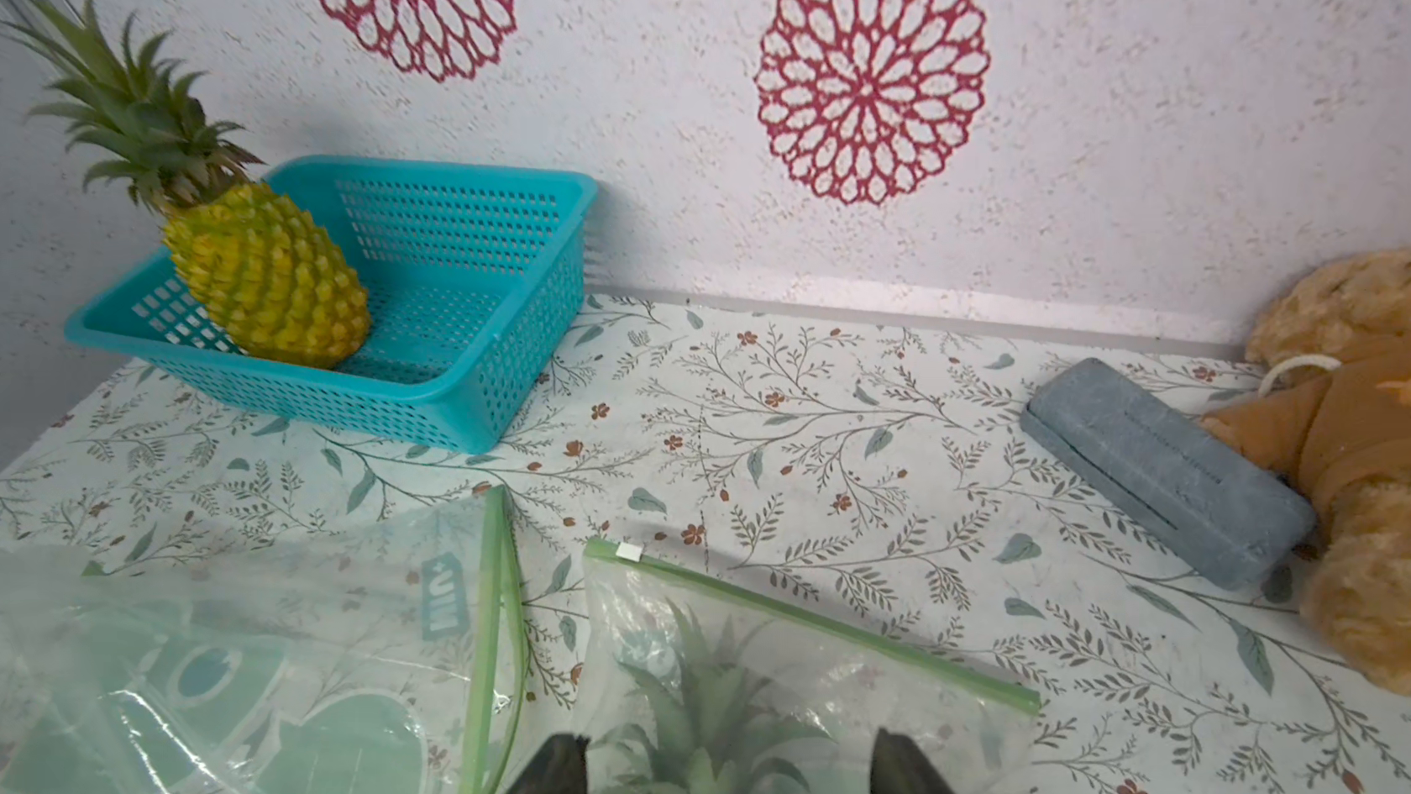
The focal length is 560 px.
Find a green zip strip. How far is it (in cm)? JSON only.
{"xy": [990, 687], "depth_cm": 32.0}
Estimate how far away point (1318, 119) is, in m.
0.380
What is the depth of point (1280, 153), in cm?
39.9
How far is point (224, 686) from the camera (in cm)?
36.3
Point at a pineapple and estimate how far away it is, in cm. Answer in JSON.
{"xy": [262, 267], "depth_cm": 45.2}
